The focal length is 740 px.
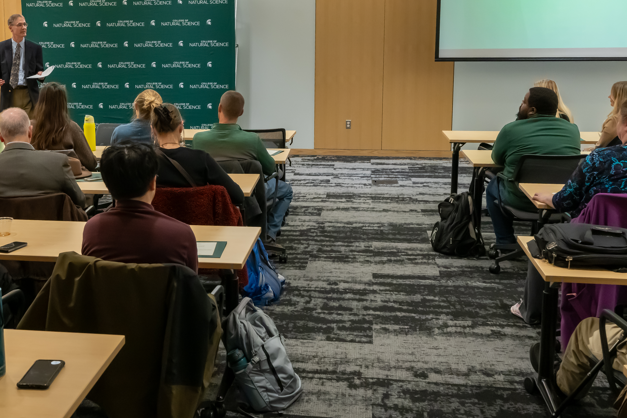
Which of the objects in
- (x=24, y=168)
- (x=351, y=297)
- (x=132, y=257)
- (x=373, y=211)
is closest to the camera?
(x=132, y=257)

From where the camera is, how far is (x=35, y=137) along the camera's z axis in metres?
4.44

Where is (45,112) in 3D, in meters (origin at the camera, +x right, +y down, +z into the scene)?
(-1.63, -0.59, 4.43)

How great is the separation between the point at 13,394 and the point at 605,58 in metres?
8.88

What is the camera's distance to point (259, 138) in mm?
4932

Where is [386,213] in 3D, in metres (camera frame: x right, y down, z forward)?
(0.65, 0.04, 6.80)

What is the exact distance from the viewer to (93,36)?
32.5ft

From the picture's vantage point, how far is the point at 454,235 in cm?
547

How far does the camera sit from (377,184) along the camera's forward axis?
8.17 metres

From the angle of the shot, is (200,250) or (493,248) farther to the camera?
(493,248)

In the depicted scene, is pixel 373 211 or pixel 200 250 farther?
pixel 373 211

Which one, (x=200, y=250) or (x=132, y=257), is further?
(x=200, y=250)

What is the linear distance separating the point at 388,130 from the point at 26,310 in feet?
25.6

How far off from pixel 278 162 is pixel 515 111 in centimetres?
521

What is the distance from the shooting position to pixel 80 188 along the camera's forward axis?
4023 mm

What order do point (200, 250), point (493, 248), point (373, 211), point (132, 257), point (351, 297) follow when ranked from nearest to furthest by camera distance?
1. point (132, 257)
2. point (200, 250)
3. point (351, 297)
4. point (493, 248)
5. point (373, 211)

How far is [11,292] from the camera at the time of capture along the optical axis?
2413 mm

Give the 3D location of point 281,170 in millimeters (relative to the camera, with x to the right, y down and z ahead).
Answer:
(-264, -321, 6157)

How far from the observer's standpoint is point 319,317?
4.16m

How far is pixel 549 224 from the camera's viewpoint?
433 cm

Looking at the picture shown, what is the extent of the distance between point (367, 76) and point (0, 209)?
22.9 feet

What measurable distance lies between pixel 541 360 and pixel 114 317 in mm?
1812

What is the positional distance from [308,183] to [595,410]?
5.32 meters
